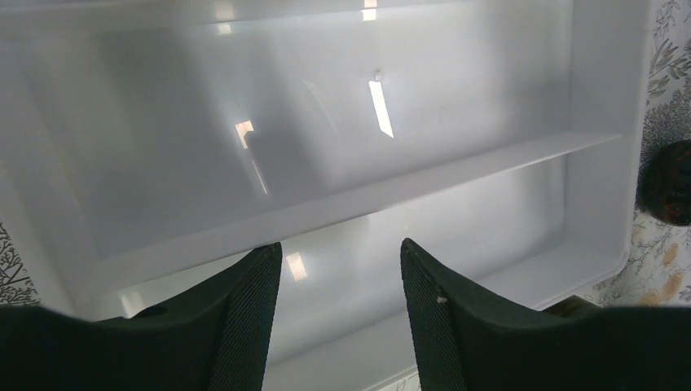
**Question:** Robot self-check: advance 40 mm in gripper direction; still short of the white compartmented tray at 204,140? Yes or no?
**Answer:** No.

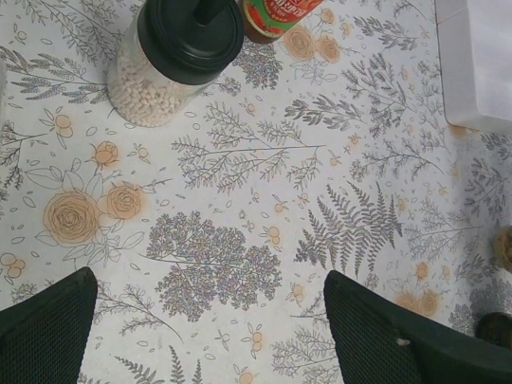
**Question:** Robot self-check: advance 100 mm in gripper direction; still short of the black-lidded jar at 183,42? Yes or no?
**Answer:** Yes.

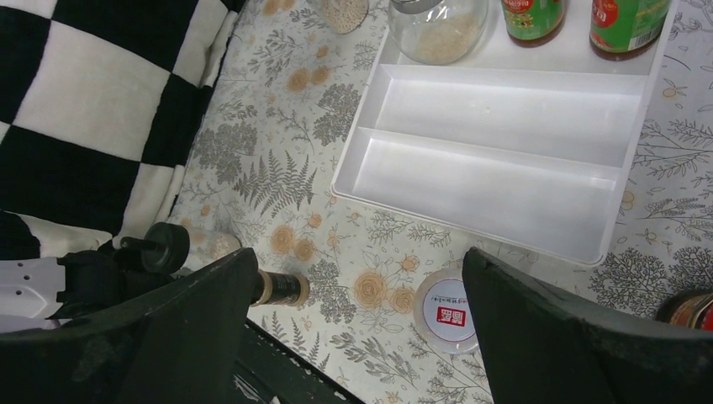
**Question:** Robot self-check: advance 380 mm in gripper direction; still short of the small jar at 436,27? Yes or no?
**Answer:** No.

